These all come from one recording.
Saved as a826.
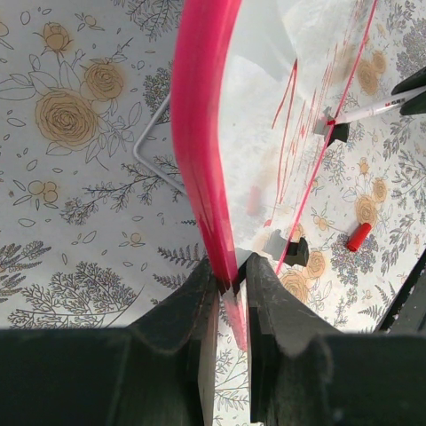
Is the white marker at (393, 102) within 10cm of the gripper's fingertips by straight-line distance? no
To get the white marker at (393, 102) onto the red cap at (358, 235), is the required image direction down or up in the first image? down
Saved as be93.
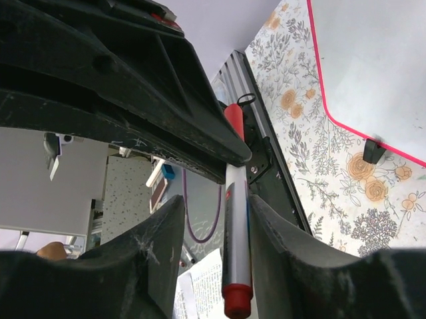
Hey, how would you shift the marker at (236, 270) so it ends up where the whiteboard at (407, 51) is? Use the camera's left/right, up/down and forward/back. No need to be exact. right 17cm, up 14cm, forward 16cm
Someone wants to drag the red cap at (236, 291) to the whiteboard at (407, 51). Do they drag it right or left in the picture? right
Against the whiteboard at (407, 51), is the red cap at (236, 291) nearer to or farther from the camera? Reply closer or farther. closer
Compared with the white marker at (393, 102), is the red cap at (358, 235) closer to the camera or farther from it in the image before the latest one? farther
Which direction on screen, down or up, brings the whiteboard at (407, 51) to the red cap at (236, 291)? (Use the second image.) down
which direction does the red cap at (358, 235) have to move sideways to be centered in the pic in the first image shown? left
